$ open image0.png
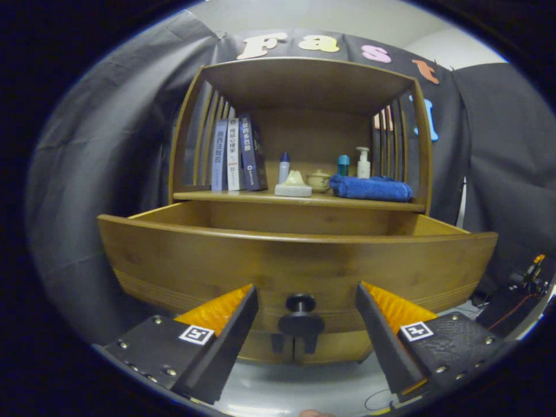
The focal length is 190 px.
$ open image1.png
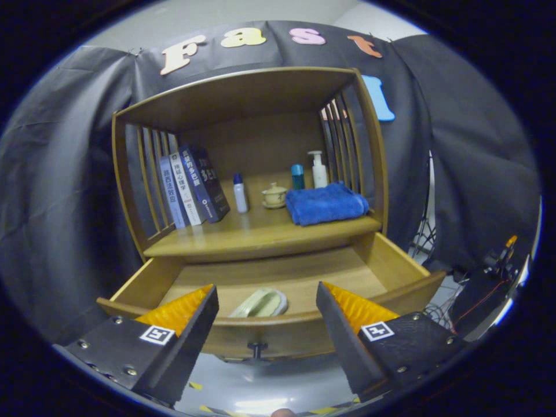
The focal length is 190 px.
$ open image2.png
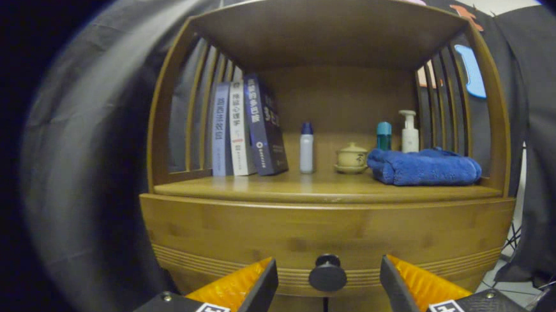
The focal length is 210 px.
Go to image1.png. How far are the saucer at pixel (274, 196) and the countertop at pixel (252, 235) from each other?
20.9 centimeters
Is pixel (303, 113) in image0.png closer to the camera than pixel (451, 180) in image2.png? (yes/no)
no
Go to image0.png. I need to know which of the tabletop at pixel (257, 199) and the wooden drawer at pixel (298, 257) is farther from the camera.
the tabletop
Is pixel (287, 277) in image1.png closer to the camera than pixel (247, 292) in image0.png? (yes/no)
no
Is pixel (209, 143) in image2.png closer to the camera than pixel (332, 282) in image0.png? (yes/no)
no
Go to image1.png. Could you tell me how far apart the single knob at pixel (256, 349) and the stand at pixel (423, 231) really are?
134.2 centimeters
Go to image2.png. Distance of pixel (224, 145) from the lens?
46.1 centimeters
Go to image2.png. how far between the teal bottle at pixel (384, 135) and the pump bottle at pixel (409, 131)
7.3 centimeters
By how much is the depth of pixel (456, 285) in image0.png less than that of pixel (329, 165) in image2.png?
44.1 centimeters
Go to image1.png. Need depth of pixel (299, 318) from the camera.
16.9 centimeters
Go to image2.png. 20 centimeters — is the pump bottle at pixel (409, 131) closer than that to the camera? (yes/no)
no
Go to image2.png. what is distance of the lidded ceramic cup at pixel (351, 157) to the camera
45.1 centimeters
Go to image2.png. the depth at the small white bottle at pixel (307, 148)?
49.2 centimeters
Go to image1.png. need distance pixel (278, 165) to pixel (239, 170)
14.0 centimeters
